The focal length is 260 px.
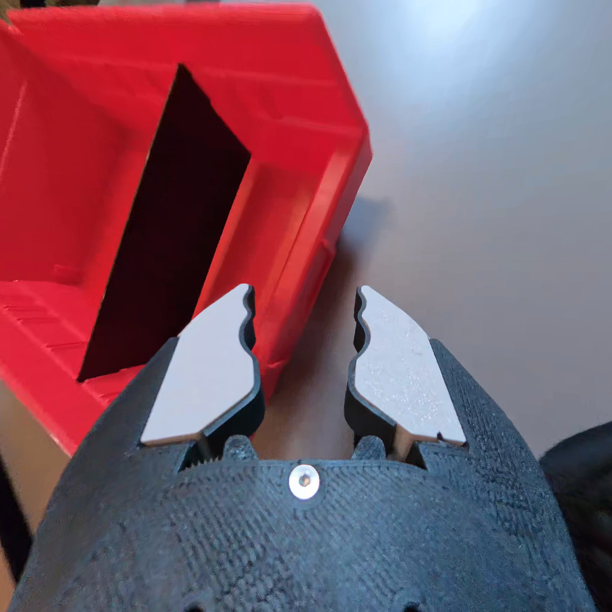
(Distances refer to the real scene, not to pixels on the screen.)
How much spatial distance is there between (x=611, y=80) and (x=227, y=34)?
201 millimetres

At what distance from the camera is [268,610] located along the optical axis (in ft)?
0.12

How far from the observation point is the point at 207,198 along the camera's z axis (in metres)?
0.18

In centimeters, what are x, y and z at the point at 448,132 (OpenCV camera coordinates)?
(9.2, -11.3, 16.7)

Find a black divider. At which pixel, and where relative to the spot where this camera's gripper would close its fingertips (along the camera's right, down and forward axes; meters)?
[172,231], offset (-0.090, -0.041, 0.029)

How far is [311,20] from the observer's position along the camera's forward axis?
0.305 feet

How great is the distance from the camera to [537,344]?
5.64 inches

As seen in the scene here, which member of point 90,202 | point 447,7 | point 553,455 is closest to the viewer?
point 553,455

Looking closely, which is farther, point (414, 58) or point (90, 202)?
point (90, 202)

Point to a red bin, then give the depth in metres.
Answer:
(99,149), 0.262 metres

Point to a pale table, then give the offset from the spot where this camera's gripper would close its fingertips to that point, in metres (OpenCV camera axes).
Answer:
(480, 165), offset (0.108, -0.078, 0.015)

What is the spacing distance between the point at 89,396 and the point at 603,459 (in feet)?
0.90

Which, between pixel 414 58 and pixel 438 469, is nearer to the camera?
pixel 438 469

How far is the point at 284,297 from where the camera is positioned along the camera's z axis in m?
0.14

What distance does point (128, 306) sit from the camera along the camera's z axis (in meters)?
0.17

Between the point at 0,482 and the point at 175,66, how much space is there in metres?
0.52

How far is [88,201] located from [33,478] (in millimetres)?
337

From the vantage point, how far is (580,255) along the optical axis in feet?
0.46

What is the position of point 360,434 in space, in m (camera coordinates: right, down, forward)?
(0.016, 0.038, 0.075)

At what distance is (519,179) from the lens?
15.1cm
